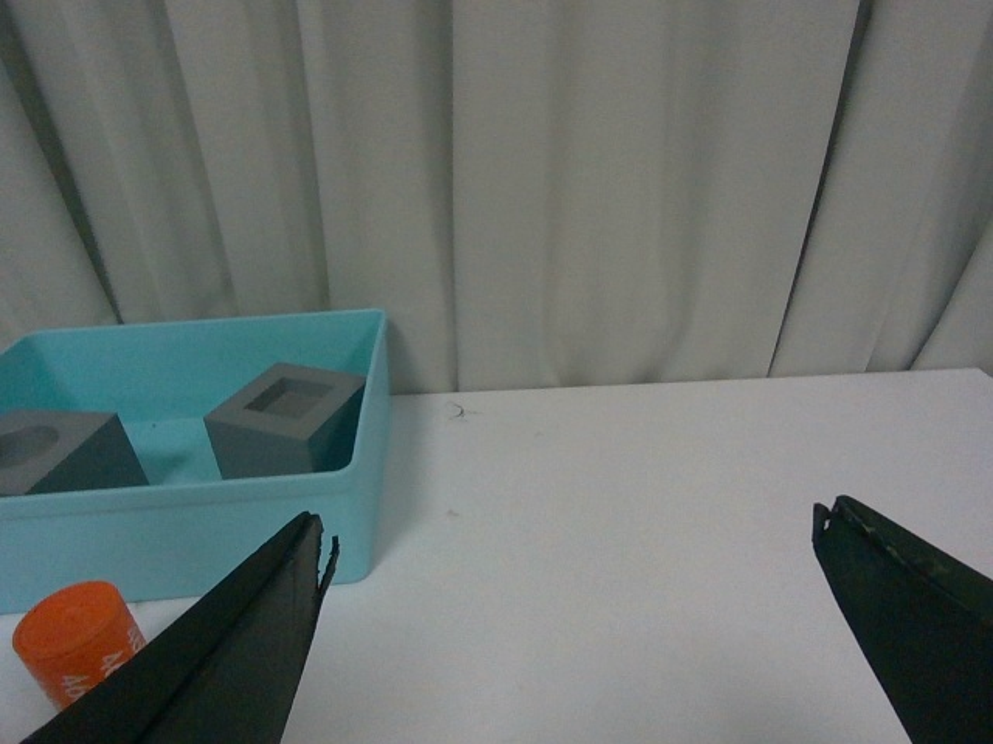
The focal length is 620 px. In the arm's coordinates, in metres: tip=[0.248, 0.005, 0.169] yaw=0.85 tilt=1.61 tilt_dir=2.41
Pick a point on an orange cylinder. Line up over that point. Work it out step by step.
Orange cylinder: at (78, 645)
Where the gripper would land: below the image
Gap right in the image ≈ -0.211 m
Gap up in the image ≈ 0.118 m
Image right, in the arm's axes = (cos(yaw), sin(yaw)) = (cos(0.85), sin(0.85)) = (0.660, 0.751)
Image up, in the arm's axes = (-sin(yaw), cos(yaw)) = (-0.751, 0.660)
Move = gap right × image right + gap up × image up = -0.211 × (0.660, 0.751) + 0.118 × (-0.751, 0.660) = (-0.228, -0.081) m
Goal = tip + move = (0.248, 0.005) + (-0.228, -0.081) = (0.020, -0.076) m
Length of the move = √((-0.228)² + (-0.081)²) = 0.242 m
Already lined up (within 0.02 m)? 0.242 ≥ 0.02, so no
